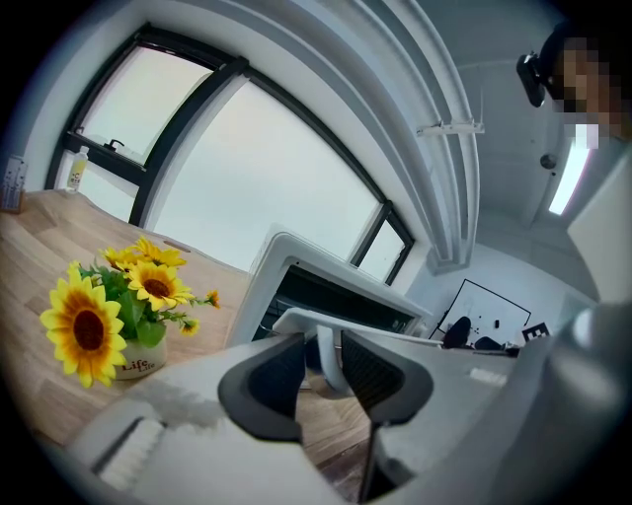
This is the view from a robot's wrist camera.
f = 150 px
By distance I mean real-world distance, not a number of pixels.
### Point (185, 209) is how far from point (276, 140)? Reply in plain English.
Around 705 mm.

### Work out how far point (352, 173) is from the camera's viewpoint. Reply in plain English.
Approximately 1159 mm.

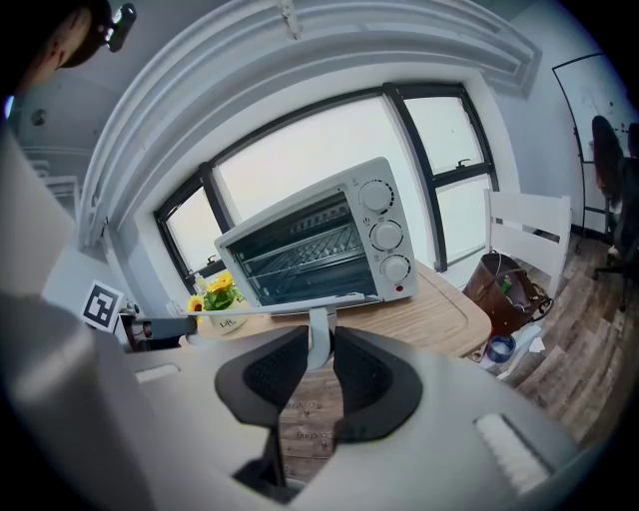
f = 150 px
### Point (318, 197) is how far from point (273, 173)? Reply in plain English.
Around 1071 mm.

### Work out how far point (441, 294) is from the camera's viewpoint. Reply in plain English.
Approximately 247 mm.

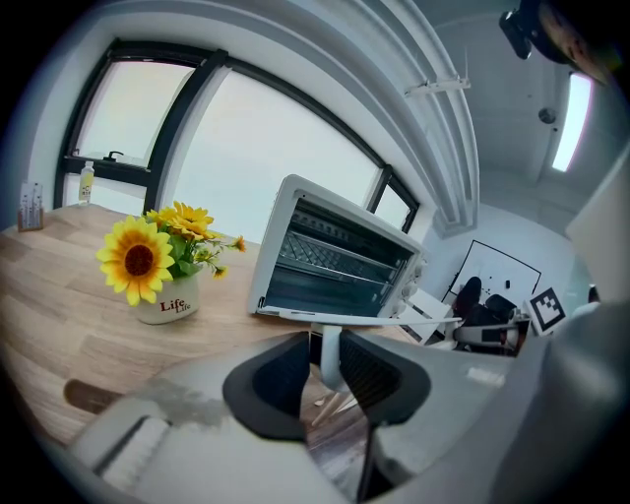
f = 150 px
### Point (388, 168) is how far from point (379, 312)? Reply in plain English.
Around 1471 mm.

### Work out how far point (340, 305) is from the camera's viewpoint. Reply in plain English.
Approximately 360 mm.

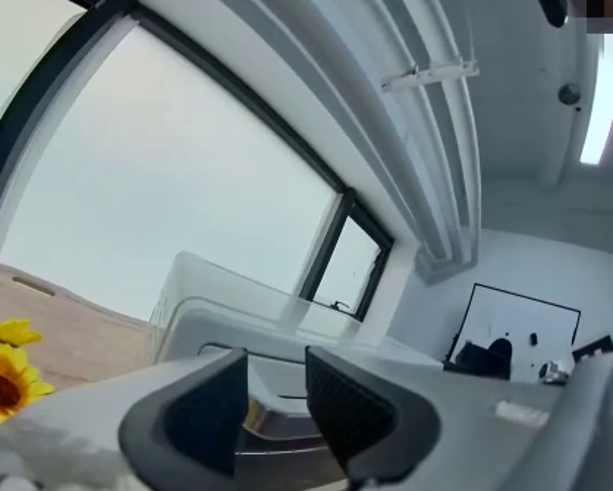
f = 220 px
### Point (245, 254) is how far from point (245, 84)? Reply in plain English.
Around 872 mm.

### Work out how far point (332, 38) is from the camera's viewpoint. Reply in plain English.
Approximately 742 mm.

